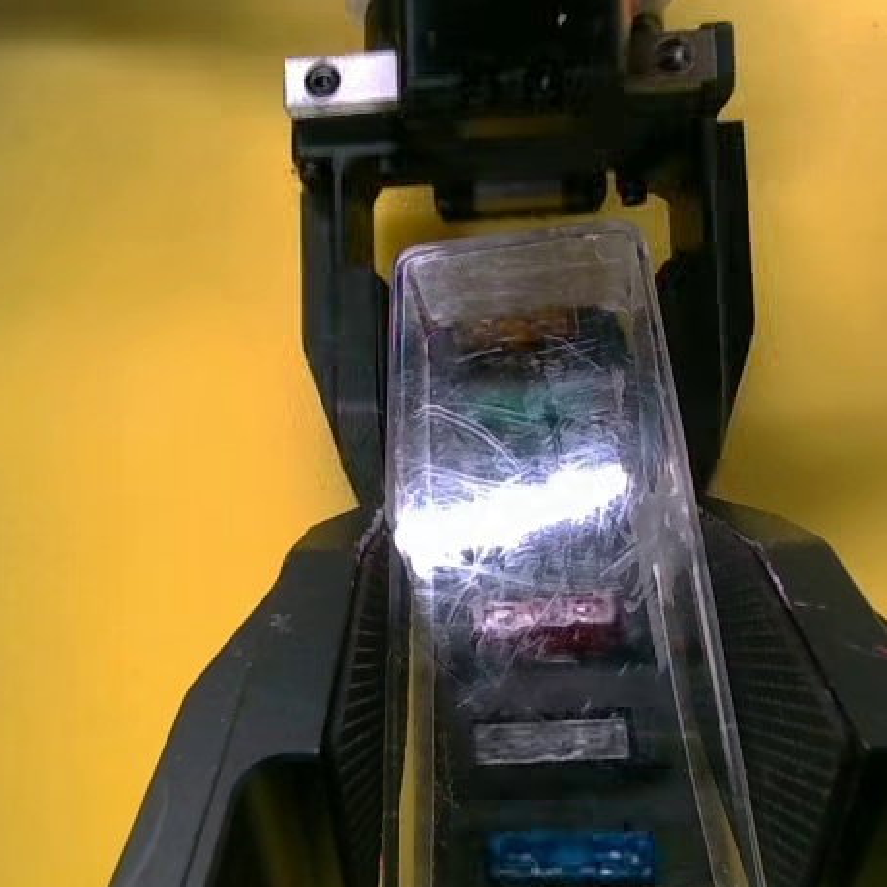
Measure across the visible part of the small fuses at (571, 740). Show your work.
Actual span ~ 1.6 cm
Edges: (473, 745), (628, 738)
Span in pixels = sqrt((628 - 473)**2 + (745 - 738)**2) = 155 px
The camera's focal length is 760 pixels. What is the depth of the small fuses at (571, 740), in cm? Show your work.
Depth = focal length * actual span / span in pixels = 760 * 1.6 / 155 = 7.8 cm
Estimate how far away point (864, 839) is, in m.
0.060
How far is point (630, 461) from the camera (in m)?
0.095
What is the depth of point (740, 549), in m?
0.080
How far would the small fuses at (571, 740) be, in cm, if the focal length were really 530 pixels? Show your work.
Depth = focal length * actual span / span in pixels = 530 * 1.6 / 155 = 5.5 cm
